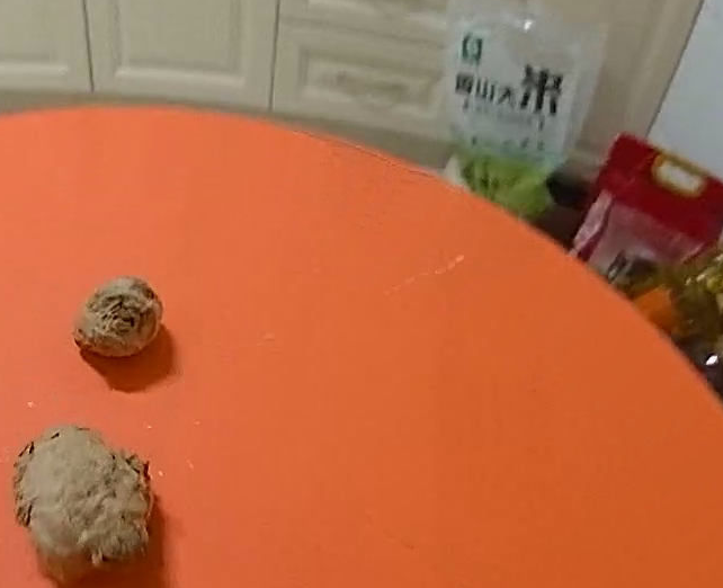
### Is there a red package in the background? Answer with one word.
Yes

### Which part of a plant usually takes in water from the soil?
The roots

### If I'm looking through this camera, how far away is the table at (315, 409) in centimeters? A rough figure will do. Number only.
19

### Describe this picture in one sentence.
Two brownish, lumpy objects sit on a round orange table, with pale cabinets and some packaged goods blurred in the background.

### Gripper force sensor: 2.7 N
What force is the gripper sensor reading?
The gripper force sensor reads 2.7 N.

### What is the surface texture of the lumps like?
They look rough and wrinkled, with some darker creases.

